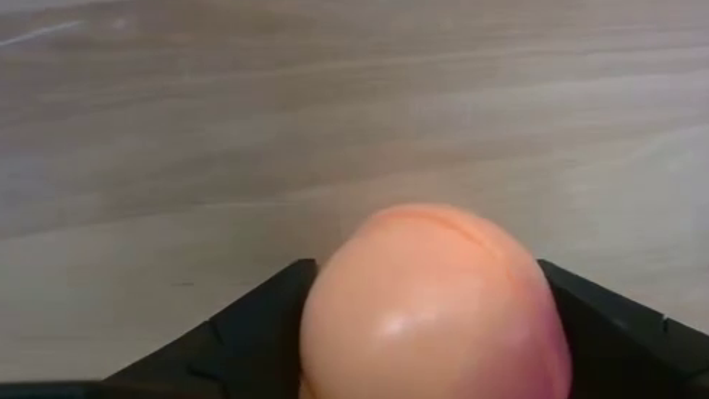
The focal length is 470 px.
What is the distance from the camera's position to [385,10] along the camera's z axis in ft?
0.33

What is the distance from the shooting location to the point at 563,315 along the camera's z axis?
0.09 meters

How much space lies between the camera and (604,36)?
0.10 m

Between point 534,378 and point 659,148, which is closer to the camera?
point 534,378

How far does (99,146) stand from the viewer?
10.1cm

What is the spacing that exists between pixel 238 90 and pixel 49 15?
0.122 feet

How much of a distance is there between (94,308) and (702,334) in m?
0.12

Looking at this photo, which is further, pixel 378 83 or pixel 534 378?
pixel 378 83

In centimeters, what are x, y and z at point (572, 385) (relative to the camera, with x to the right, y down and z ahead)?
(4.0, 3.4, 8.3)

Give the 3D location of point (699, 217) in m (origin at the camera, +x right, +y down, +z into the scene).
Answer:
(0.090, 0.005, 0.116)

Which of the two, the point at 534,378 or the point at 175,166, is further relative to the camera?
the point at 175,166

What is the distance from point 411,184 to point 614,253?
5.7 cm

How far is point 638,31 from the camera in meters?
0.10

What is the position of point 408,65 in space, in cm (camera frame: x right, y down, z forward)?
(1.2, -2.9, 10.2)

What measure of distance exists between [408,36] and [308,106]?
2.6cm

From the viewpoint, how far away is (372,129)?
10.4cm

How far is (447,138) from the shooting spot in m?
0.11

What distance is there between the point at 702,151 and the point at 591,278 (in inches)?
1.66

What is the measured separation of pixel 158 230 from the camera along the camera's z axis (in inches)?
4.14

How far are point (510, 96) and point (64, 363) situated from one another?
118mm

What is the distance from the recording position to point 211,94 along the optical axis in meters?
0.10
